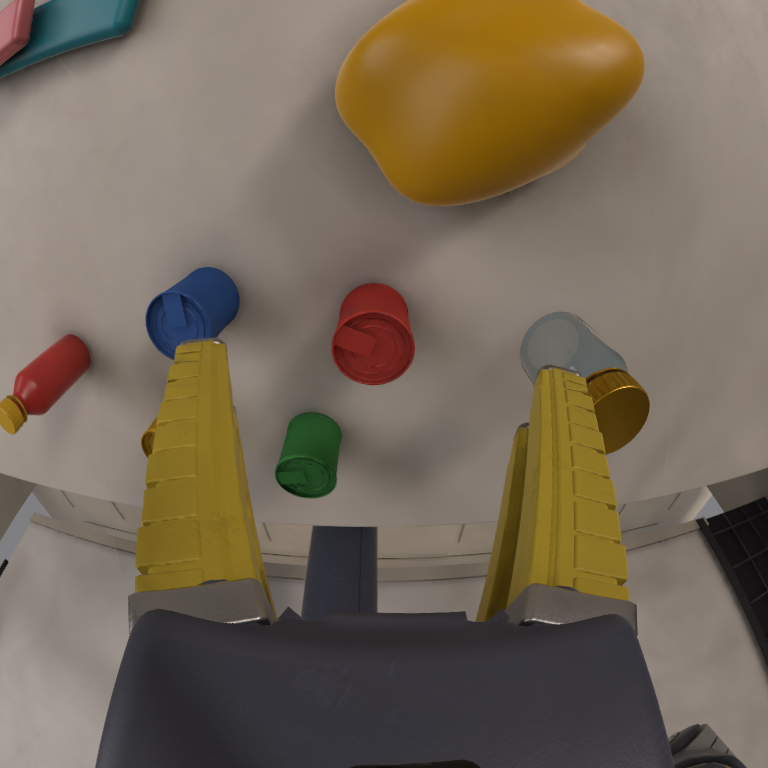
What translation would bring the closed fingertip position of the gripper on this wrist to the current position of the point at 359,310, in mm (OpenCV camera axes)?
(-13, -47, 58)

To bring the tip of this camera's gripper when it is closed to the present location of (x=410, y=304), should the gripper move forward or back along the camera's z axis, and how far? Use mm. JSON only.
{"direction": "forward", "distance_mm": 108}

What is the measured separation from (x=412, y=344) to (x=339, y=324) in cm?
4.4

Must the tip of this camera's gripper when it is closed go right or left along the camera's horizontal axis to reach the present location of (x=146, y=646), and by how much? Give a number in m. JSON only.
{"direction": "left", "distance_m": 0.035}

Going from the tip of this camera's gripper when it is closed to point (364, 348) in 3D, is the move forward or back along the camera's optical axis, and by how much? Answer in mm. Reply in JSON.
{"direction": "forward", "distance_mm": 67}

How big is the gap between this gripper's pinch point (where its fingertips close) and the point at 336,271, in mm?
128

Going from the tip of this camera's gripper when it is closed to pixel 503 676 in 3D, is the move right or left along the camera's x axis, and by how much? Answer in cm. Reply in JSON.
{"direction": "right", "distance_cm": 1.8}

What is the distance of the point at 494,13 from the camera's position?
0.094 m

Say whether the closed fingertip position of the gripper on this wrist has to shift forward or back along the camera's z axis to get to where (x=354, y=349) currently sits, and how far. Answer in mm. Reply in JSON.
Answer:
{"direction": "forward", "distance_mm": 67}

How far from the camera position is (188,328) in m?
0.205

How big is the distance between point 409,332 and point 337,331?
41mm

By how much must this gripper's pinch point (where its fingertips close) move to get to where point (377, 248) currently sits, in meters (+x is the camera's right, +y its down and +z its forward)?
(-0.004, -0.096, 0.085)

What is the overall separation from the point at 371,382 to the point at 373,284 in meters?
0.069

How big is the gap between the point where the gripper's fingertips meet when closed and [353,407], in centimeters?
15.9

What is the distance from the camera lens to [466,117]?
0.120m

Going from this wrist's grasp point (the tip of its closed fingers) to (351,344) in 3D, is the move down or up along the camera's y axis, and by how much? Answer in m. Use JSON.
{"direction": "up", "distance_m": 0.028}

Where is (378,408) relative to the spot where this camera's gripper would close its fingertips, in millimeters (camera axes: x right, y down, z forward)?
(-4, 16, 157)

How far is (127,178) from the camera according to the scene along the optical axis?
0.189 metres

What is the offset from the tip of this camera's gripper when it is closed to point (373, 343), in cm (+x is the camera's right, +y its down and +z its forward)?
(-0.5, -2.8, 6.5)

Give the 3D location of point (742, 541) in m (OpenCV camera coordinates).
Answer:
(1.633, 0.718, 0.953)
